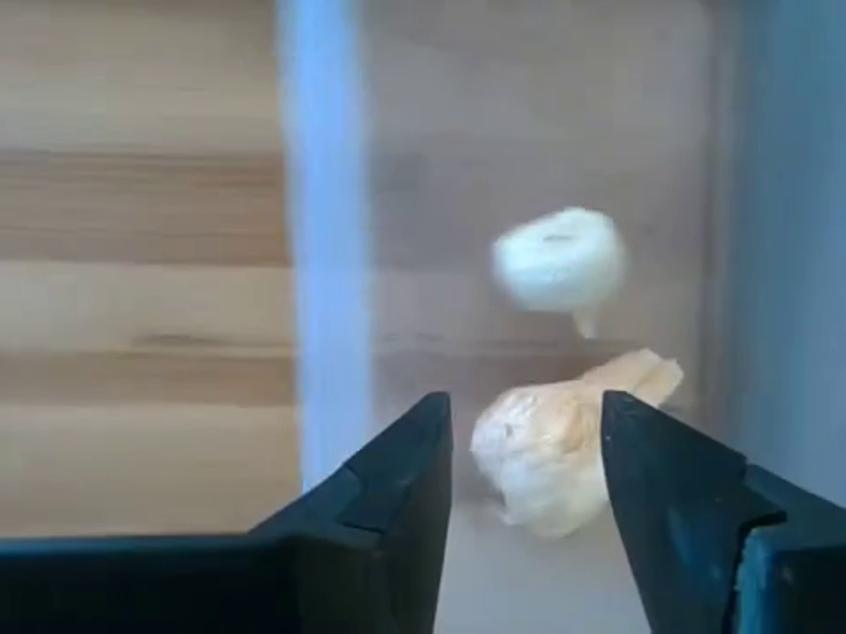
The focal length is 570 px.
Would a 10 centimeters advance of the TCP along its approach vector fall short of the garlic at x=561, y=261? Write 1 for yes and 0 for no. 0
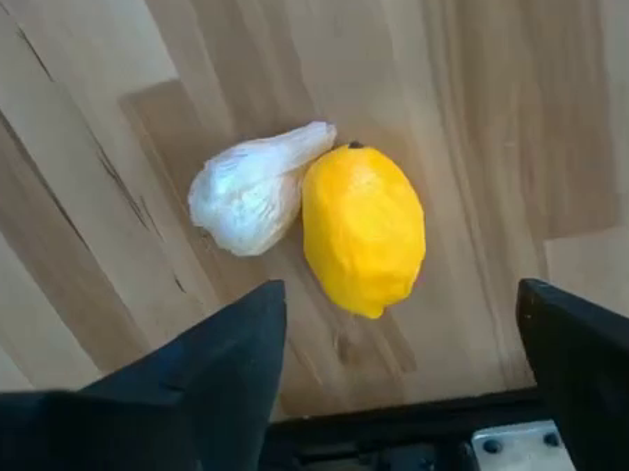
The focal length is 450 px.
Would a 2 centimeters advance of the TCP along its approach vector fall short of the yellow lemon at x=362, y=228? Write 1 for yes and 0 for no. 1
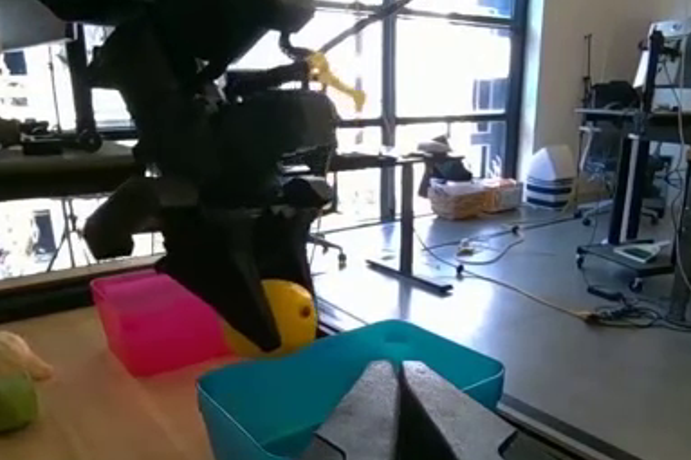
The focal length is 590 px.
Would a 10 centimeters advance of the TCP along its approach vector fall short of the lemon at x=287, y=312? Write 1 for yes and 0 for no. 1
